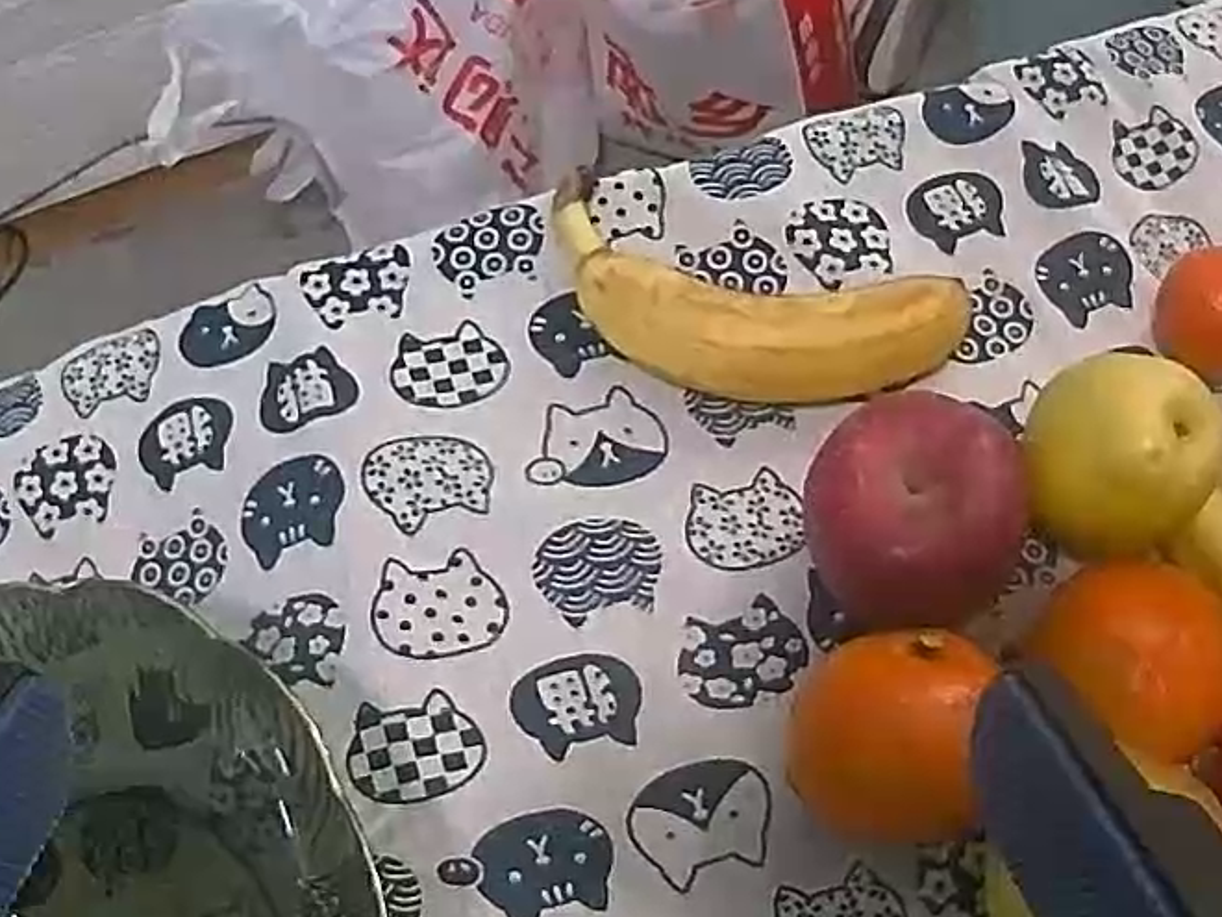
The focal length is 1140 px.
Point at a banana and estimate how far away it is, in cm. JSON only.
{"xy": [752, 347], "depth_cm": 36.4}
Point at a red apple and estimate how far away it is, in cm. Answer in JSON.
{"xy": [915, 482], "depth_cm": 30.4}
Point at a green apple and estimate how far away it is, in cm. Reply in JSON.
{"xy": [1122, 439], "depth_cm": 28.3}
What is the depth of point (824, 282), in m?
0.40
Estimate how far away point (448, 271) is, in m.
0.42
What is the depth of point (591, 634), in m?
0.34
